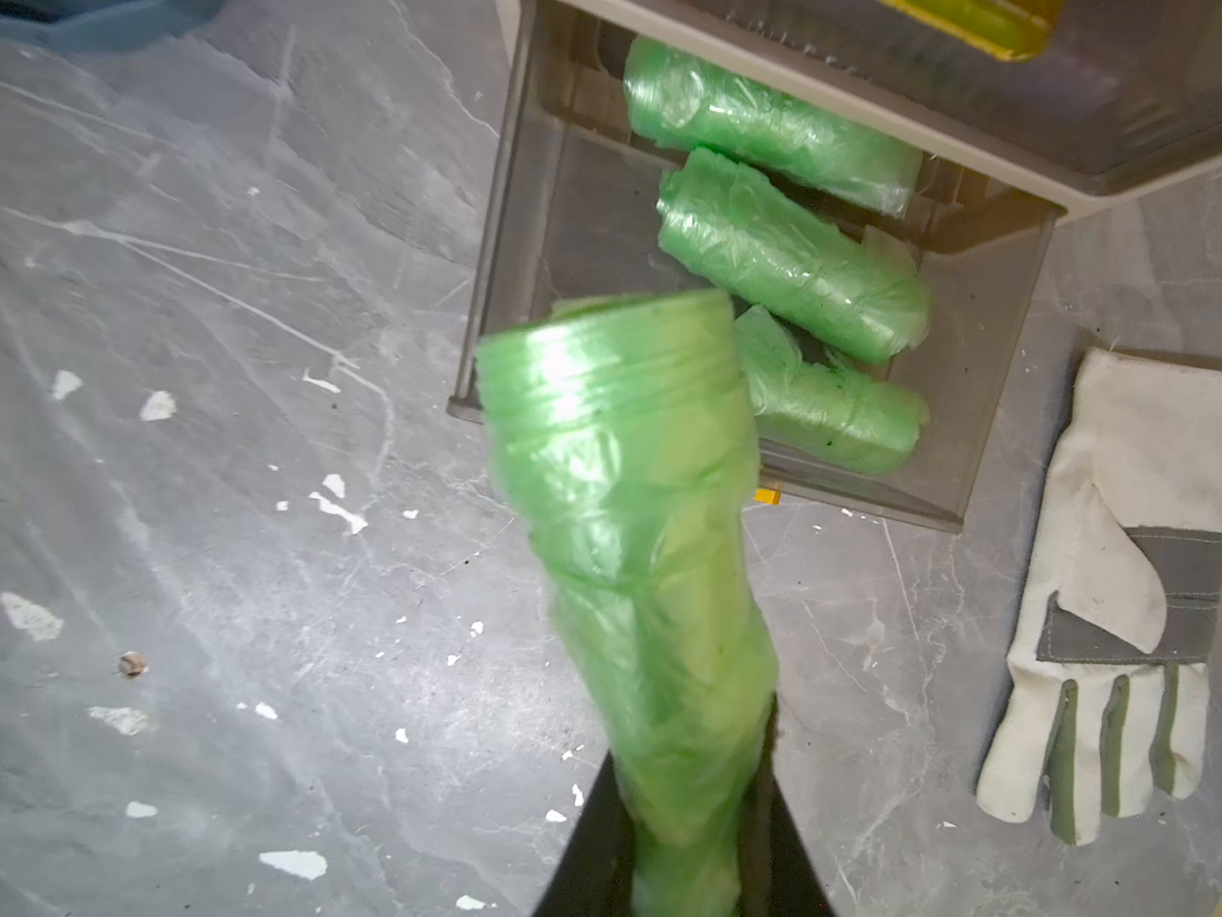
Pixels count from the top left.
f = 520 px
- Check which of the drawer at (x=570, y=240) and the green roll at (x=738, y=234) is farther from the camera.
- Probably the drawer.
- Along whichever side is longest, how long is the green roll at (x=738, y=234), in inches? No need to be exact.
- 5 inches.
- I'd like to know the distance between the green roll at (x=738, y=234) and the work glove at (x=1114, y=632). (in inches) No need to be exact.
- approx 12 inches
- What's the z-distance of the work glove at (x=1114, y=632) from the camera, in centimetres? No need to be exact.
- 29 centimetres from the camera.
